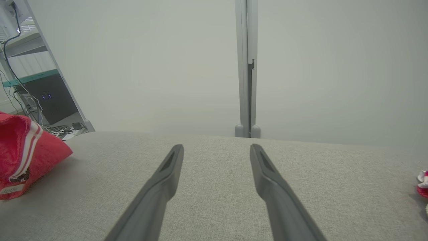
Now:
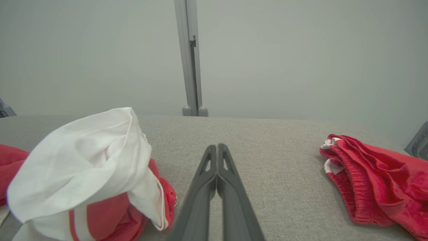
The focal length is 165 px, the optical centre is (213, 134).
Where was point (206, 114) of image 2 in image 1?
[260, 133]
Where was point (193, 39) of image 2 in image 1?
[252, 62]
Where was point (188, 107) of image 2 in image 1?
[241, 125]
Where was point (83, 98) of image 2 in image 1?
[148, 116]
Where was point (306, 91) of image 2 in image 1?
[377, 111]
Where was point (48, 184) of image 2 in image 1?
moved
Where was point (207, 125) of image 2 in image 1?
[275, 150]
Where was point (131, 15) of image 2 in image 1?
[196, 44]
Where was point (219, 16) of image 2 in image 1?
[279, 40]
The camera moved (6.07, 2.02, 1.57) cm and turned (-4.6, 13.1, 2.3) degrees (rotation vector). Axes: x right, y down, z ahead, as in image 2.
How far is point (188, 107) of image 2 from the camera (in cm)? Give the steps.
Match in image 1: (241, 125)
Lens distortion: small
Without the rotation = (241, 125) rotated by (4.6, -13.1, -2.3) degrees = (202, 111)
Parallax in x = 202 - 188 = 14 px
Pixels from centre = 202 - 213 = -11 px
Depth = (focal length × move right - pixels from centre × move ahead) / parallax = (165 × 6.07 - (-11) × 1.57) / 14 = (1001.55 - (-17.27)) / 14 = 1018.82 / 14 = 72.8 cm
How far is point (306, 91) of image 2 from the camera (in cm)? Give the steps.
Match in image 1: (377, 111)
Lens distortion: too large to triangulate
Depth ≈ 62.8 cm
